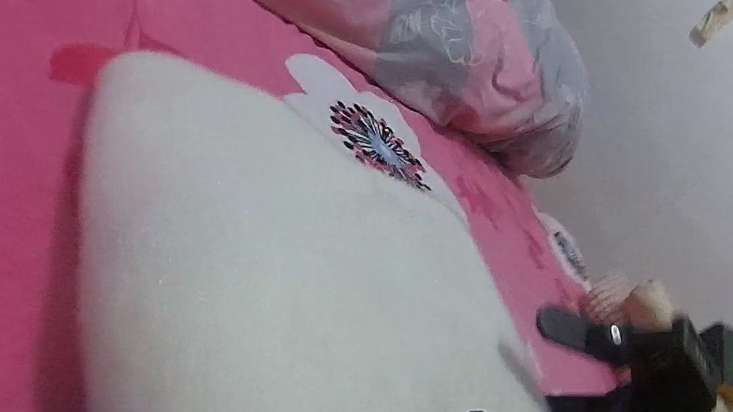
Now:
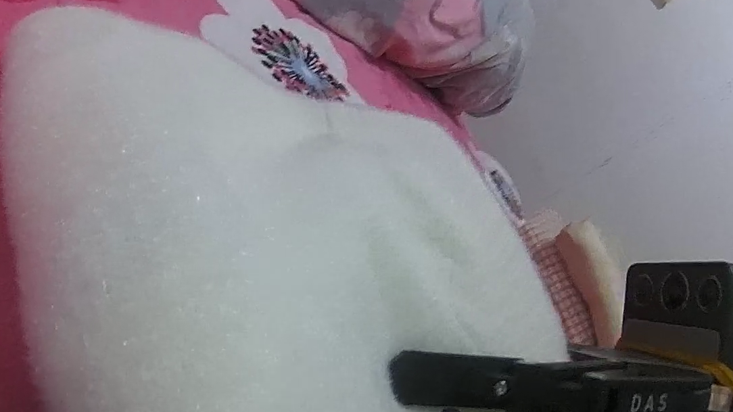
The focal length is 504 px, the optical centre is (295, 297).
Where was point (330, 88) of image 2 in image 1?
[408, 165]
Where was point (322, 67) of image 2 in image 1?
[398, 143]
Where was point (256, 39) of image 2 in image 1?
[334, 118]
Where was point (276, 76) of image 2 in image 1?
[359, 158]
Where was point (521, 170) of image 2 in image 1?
[577, 225]
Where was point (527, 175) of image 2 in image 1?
[584, 230]
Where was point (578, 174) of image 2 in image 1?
[634, 225]
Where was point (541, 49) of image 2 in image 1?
[590, 99]
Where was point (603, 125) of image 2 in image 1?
[655, 173]
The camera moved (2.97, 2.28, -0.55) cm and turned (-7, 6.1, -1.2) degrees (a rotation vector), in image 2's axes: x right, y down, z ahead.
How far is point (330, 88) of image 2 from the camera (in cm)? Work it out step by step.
Match in image 1: (408, 165)
Lens distortion: too large to triangulate
Depth by eye ≈ 47.8 cm
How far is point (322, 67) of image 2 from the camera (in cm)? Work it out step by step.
Match in image 1: (398, 143)
Lens distortion: too large to triangulate
Depth by eye ≈ 49.3 cm
